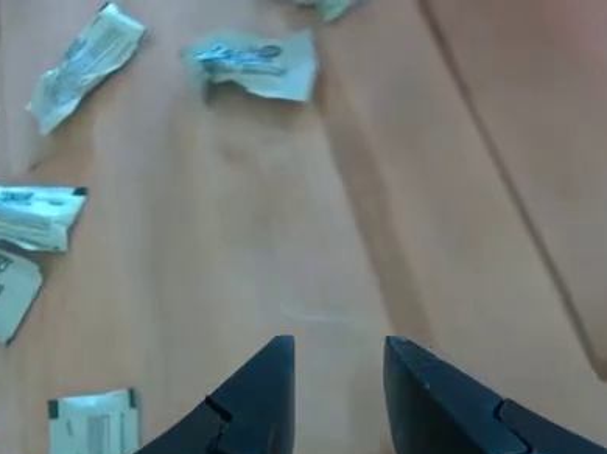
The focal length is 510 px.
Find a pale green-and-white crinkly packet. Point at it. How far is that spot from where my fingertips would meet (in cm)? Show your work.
Where the fingertips would meet: pixel (351, 364), depth ≈ 10.9 cm
Pale green-and-white crinkly packet: pixel (268, 64), depth ≈ 17.2 cm
Forward = object depth − fingertip depth = 17.2 − 10.9 = 6.3 cm
Right of the fingertips ≈ -2.2 cm
Down from the fingertips ≈ -9.1 cm
Straight-line distance = √(forward² + right² + down²) = √(6.3² + (-2.2)² + (-9.1)²) = 11.3 cm
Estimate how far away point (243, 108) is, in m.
0.181
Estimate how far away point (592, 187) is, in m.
0.136
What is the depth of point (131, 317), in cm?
17.2
